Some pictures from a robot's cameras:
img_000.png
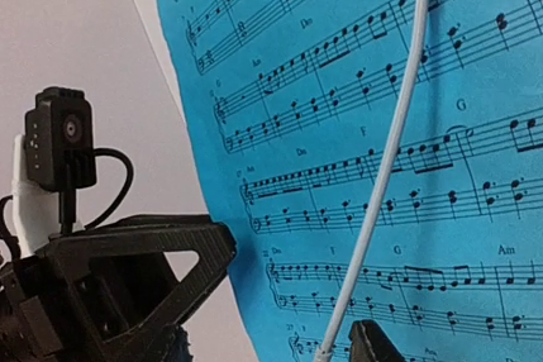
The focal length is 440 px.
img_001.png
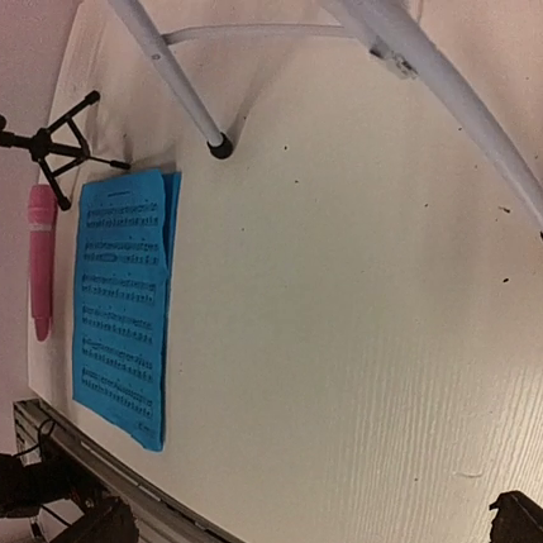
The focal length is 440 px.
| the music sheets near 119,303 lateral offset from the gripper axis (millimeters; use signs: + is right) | -222 |
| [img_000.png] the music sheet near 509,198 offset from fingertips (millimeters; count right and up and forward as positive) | [55, 34, 10] |
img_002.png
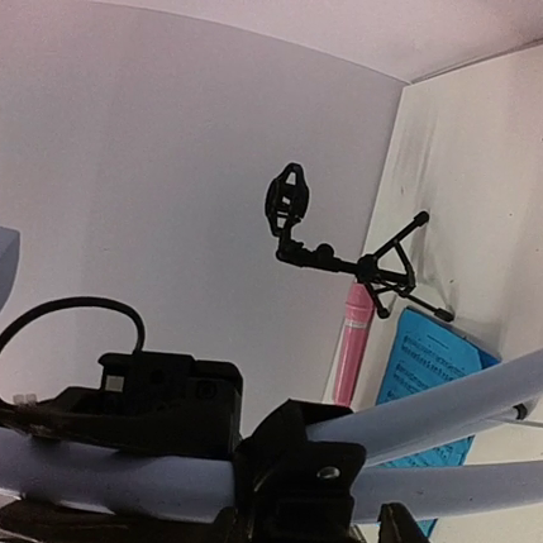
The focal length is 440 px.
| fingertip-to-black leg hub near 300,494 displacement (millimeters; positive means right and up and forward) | [-3, 2, 9] |
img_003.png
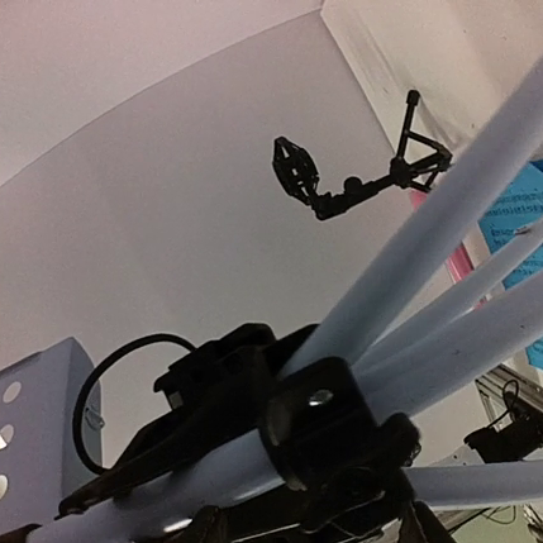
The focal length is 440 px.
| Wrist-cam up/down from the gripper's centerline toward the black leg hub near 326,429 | up |
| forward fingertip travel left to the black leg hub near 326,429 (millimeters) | 19 |
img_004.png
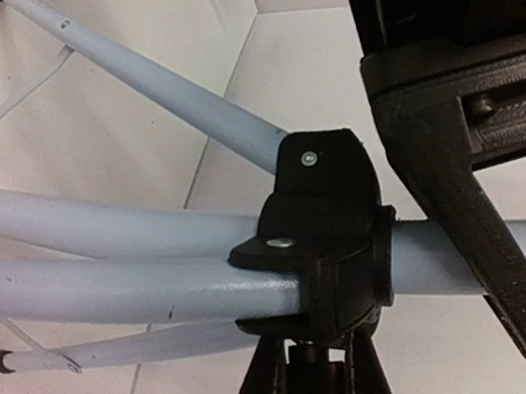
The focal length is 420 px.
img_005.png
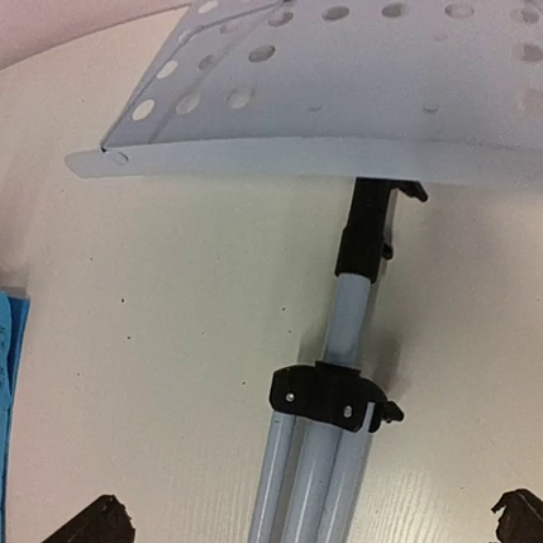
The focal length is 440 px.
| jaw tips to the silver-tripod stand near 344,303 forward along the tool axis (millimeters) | 150 |
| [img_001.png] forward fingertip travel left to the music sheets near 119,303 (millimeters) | 360 |
